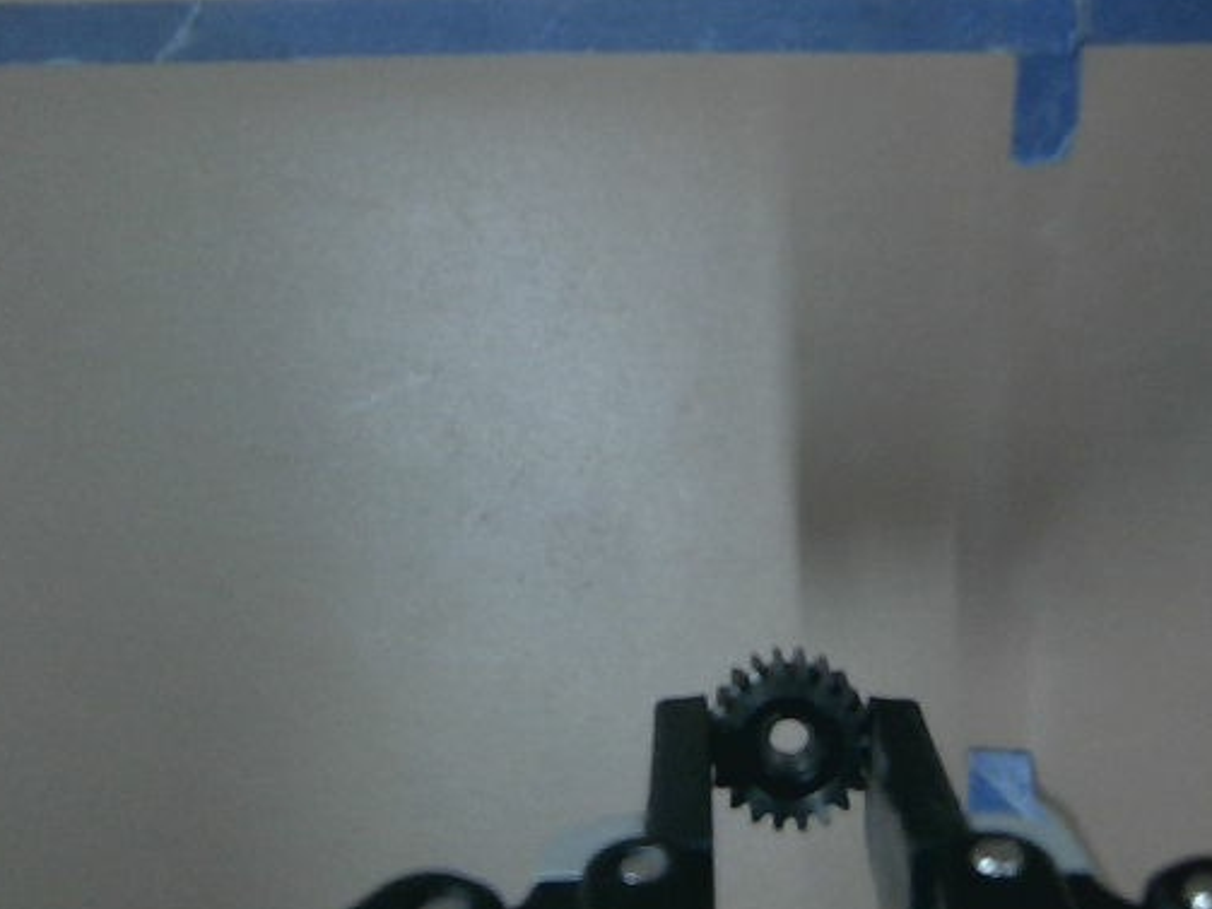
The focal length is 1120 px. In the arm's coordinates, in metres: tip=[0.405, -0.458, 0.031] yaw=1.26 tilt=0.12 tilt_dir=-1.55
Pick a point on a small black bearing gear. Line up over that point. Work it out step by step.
Small black bearing gear: at (791, 726)
Where the gripper would land: (786, 770)
Offset right in the image ≈ 0.001 m
Offset up in the image ≈ 0.003 m
Image right, in the arm's axes = (cos(yaw), sin(yaw)) = (cos(1.26), sin(1.26)) = (0.306, 0.952)
Image up, in the arm's axes = (-sin(yaw), cos(yaw)) = (-0.952, 0.306)
Move = offset right × image right + offset up × image up = 0.001 × (0.306, 0.952) + 0.003 × (-0.952, 0.306) = (-0.003, 0.002) m
New position = tip + move = (0.405, -0.458) + (-0.003, 0.002) = (0.402, -0.456) m
Distance to move = √((-0.003)² + 0.002²) = 0.004 m
Already lined up (within 0.02 m)? 0.004 < 0.02, so yes
